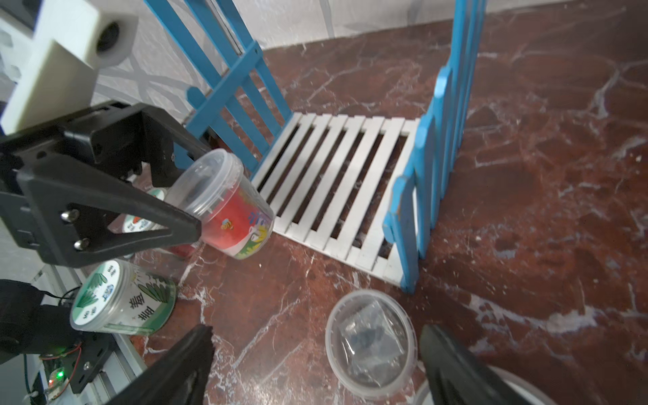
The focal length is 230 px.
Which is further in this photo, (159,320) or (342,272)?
(159,320)

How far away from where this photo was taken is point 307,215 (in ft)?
1.02

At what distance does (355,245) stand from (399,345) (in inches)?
4.77

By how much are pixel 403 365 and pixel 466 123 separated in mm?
291

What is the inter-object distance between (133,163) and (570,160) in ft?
1.40

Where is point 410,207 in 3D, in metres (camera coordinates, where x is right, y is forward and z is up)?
(0.051, 0.124, -0.002)

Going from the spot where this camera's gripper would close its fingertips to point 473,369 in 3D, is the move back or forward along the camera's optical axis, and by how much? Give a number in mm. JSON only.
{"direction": "back", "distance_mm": 27}

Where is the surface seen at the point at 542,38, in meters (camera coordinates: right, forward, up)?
(0.325, 0.327, 0.221)

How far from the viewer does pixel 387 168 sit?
0.31 meters

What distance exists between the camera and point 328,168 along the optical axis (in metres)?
0.34

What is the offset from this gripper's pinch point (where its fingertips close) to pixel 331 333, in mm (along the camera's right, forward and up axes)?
(12, 92, -48)

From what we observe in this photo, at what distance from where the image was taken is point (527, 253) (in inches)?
8.47

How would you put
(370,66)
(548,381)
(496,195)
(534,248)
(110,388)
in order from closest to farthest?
(548,381) < (534,248) < (496,195) < (110,388) < (370,66)

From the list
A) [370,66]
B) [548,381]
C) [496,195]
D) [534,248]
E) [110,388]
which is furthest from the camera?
[370,66]

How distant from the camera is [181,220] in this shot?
0.460 feet

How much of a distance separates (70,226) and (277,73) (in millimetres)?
569

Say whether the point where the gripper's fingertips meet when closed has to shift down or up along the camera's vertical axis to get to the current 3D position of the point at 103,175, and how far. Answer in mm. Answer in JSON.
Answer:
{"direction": "up", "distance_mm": 65}

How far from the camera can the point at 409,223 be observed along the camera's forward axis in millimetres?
132

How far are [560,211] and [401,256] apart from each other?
194 millimetres

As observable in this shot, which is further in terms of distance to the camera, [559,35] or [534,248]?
[559,35]

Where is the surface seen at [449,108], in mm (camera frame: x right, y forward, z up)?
(92, 157, 62)

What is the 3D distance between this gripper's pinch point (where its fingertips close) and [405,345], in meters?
0.10

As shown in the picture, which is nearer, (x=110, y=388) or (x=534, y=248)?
(x=534, y=248)

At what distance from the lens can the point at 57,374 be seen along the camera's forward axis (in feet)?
1.13

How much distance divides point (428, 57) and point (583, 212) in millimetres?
314

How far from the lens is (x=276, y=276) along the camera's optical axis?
11.97 inches

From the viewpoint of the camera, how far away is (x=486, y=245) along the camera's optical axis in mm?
230
